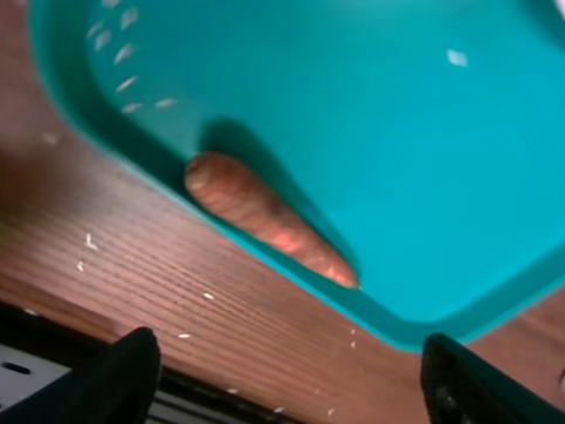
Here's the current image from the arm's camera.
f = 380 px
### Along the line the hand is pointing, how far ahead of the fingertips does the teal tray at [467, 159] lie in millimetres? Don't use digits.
one hundred twenty-two millimetres

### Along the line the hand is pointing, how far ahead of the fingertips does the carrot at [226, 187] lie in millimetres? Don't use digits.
eighty-five millimetres

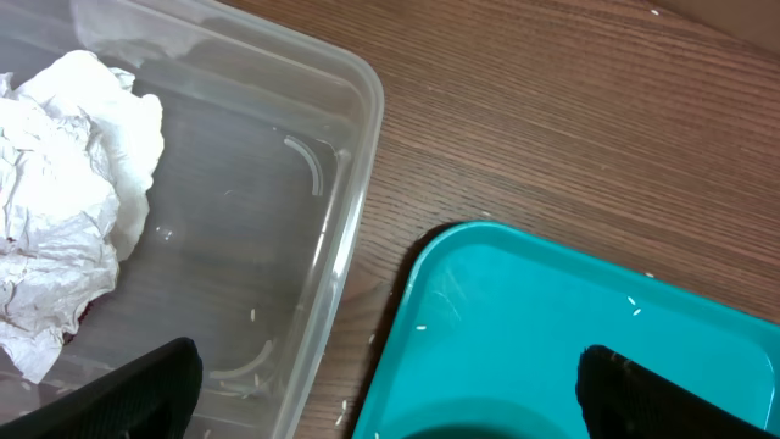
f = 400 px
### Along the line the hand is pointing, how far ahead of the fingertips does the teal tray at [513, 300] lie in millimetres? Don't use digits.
one hundred forty-one millimetres

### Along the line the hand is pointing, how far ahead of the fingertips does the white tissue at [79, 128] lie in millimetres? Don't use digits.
one hundred thirteen millimetres

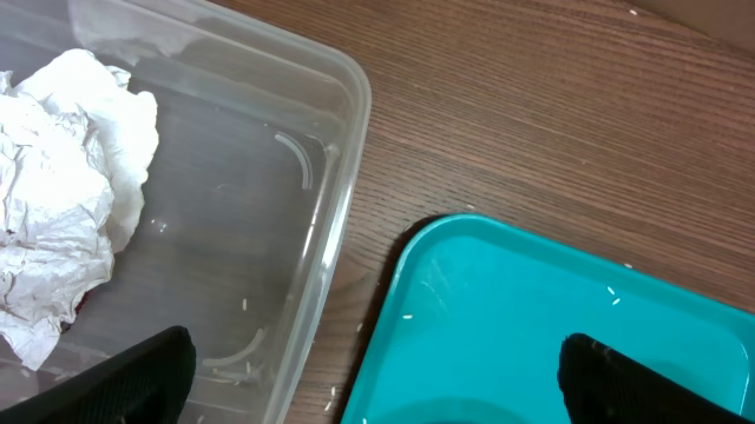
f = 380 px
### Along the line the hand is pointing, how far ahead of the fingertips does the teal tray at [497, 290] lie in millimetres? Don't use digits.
one hundred forty-one millimetres

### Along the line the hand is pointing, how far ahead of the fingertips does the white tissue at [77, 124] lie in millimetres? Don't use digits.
one hundred fourteen millimetres

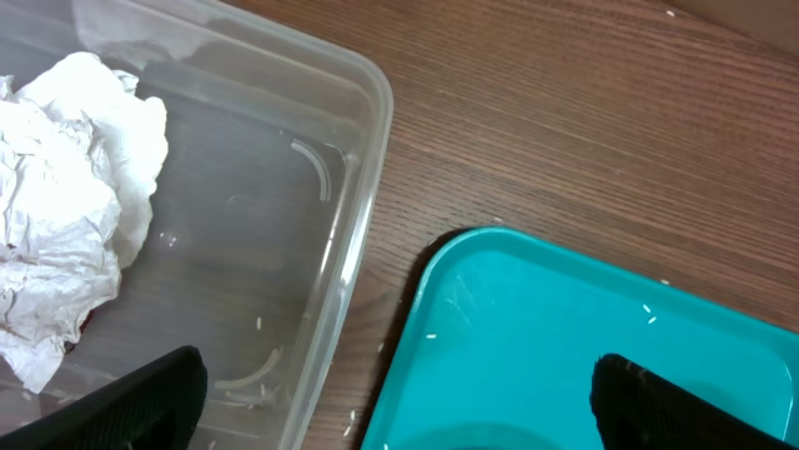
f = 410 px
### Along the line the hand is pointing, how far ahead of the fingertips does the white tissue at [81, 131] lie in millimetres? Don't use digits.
one hundred fourteen millimetres

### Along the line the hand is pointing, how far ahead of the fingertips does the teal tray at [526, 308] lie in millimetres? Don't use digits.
one hundred forty-one millimetres

